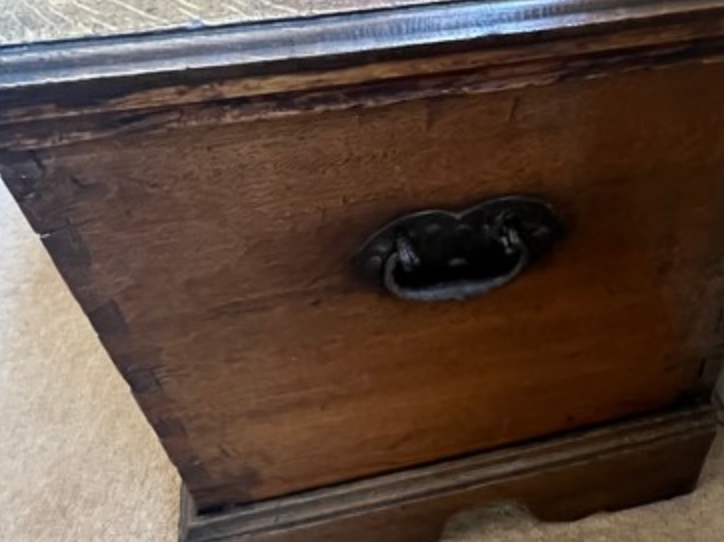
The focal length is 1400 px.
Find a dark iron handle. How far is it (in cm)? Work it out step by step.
Location: (459, 249)
Edge pixels: (361, 271), (561, 225)
Size in the image = √((561 − 361)² + (271 − 225)²) = 205 px
Real size ≈ 14.5 cm
Distance = focal length × real size / size in the image = 1400 × 14.5 / 205 = 99.0 cm
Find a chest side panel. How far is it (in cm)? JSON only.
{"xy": [381, 363], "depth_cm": 106.9}
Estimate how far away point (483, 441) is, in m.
1.178
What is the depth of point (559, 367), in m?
1.129
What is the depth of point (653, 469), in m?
1.248
